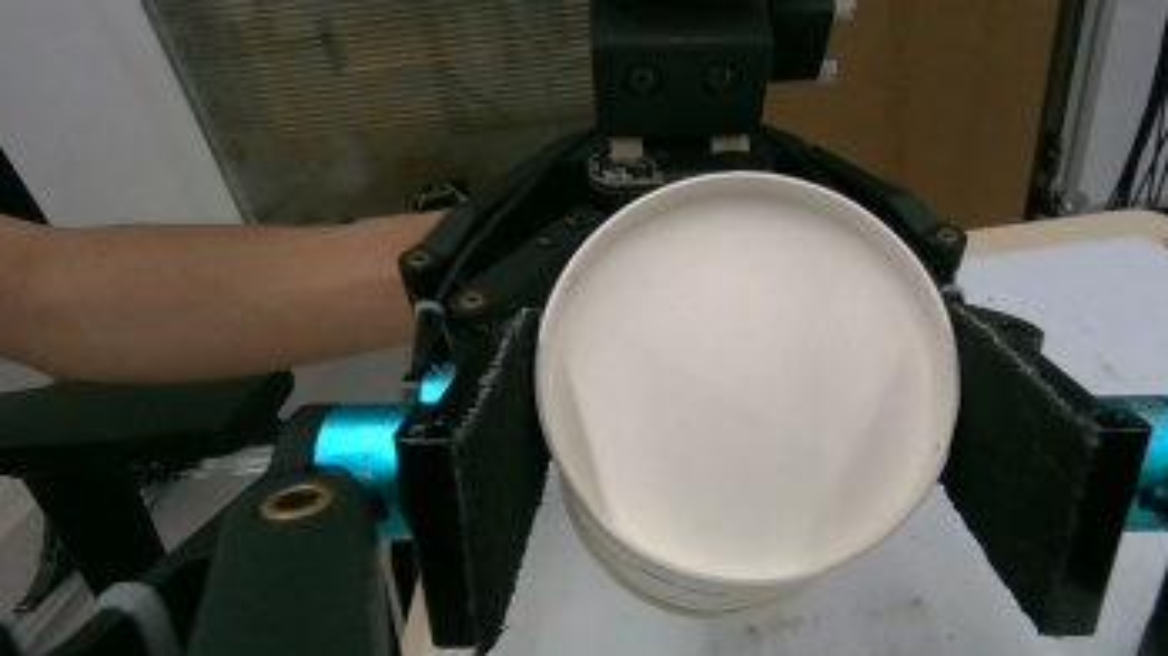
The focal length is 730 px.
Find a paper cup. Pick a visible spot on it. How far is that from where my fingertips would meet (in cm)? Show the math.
Where the fingertips would meet: pixel (739, 443), depth ≈ 11.2 cm
Paper cup: pixel (747, 376), depth ≈ 10.2 cm
Forward = object depth - fingertip depth = 10.2 - 11.2 = -1.0 cm
Right of the fingertips ≈ 0.0 cm
Down from the fingertips ≈ -1.0 cm
Distance = sqrt(forward^2 + right^2 + down^2) = sqrt((-1.0)^2 + 0.0^2 + (-1.0)^2) = 1.4 cm
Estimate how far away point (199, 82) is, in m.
1.84
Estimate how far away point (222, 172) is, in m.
1.97
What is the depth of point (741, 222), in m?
0.10
